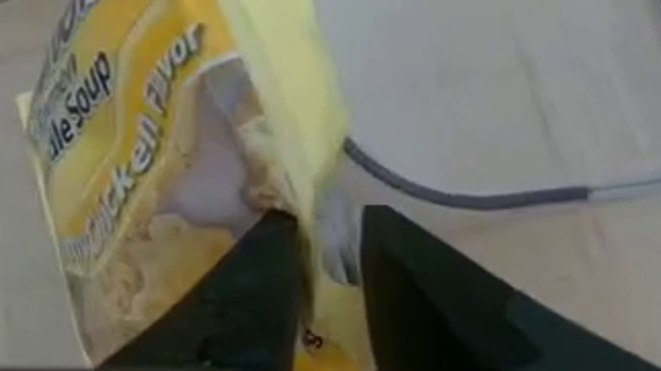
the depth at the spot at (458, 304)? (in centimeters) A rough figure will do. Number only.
7
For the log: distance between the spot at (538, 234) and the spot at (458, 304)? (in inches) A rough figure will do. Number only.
7
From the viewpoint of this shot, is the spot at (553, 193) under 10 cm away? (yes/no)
no
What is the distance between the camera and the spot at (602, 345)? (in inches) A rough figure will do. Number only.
3
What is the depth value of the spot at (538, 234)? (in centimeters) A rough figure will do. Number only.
23
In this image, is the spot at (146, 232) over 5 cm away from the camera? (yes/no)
yes
